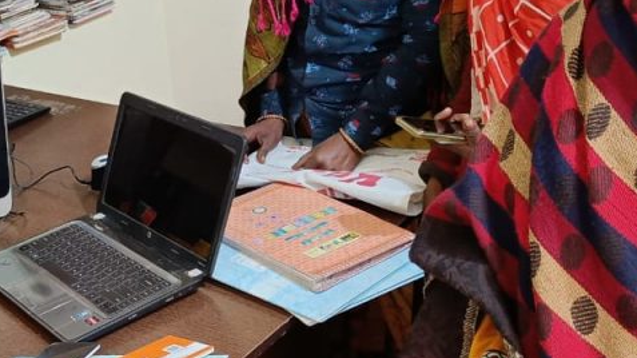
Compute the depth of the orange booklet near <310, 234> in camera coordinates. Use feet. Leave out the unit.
5.9
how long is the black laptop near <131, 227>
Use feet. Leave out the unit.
1.3
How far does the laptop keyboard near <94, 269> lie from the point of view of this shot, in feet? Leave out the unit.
5.9
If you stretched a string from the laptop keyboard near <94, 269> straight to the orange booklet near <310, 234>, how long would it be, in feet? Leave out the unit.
1.1
